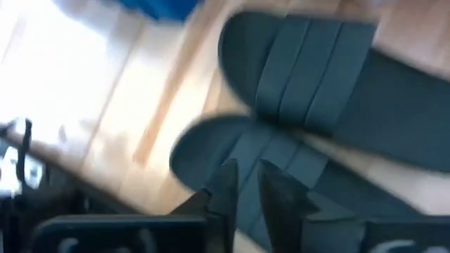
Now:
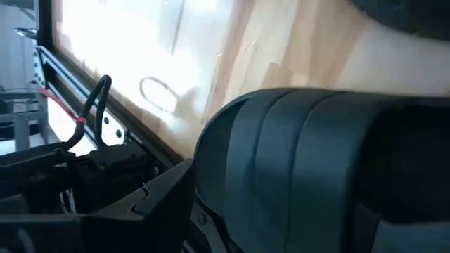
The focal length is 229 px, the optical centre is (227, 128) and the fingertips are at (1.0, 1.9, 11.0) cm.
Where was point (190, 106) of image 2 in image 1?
[121, 151]
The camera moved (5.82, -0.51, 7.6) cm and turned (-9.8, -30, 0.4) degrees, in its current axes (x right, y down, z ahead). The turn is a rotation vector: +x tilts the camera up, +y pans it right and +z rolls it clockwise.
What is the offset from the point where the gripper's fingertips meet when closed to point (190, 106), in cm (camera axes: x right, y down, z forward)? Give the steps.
In image 1: (121, 151)
Lens distortion: small
Corrected for the turn = (121, 151) rotated by (9.8, 30, -0.4) degrees = (248, 111)
Parallax in x = 248 - 190 = 58 px
Pixels from centre = 248 - 227 = 21 px
Depth = (focal length * move right - pixels from centre * move ahead) / parallax = (229 * 5.82 - 21 * 7.6) / 58 = (1332.78 - 159.6) / 58 = 1173.18 / 58 = 20.2 cm
Right of the camera = (x - centre x) * depth / focal length = (190 - 227) * 20.2 / 229 = -3.3 cm
Down from the camera = (y - centre y) * depth / focal length = (106 - 128) * 20.2 / 229 = -1.9 cm
From the fingertips = (right, down, depth) - fingertips = (-3.3, -1.9, 20.2) - (1.0, 1.9, 11.0) = (-4.3, -3.8, 9.2) cm
Between the fingers? no
